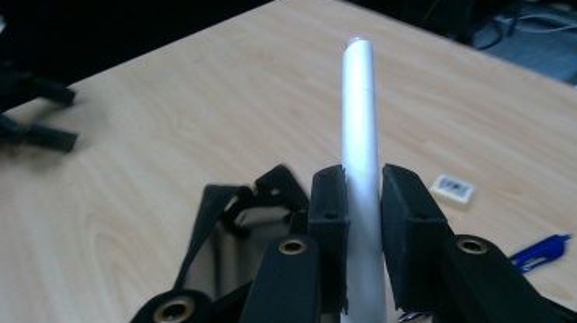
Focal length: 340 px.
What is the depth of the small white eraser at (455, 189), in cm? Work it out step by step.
True size ≈ 3.1 cm
Edge pixels: (434, 181), (470, 195)
Apparent size = √((470 − 434)² + (195 − 181)²) = 39 px
Distance from the camera = focal length × true size ÷ apparent size = 340 × 3.1 ÷ 39 = 27.0 cm
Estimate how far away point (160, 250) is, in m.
0.28
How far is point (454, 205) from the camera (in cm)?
28.4
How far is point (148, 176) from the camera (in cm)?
33.2
